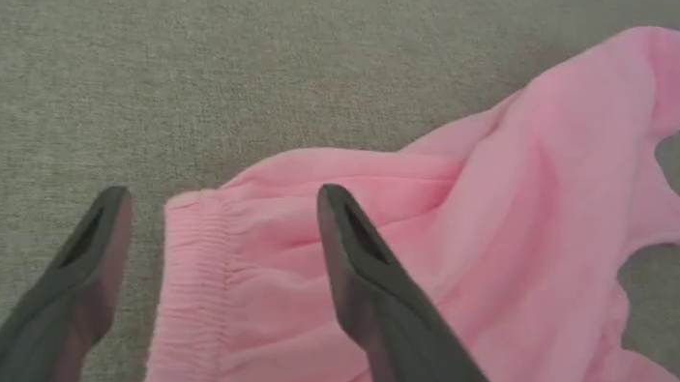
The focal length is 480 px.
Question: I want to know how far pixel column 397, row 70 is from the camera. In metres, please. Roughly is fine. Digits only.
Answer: 0.27

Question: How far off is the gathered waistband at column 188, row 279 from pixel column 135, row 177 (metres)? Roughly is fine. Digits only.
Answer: 0.05

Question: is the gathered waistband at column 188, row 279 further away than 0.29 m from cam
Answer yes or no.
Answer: No

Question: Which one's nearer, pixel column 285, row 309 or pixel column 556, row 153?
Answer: pixel column 285, row 309

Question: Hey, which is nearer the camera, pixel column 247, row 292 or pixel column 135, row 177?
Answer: pixel column 247, row 292

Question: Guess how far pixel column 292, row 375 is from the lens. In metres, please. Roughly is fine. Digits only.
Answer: 0.14

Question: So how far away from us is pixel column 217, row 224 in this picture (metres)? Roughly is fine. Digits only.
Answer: 0.15

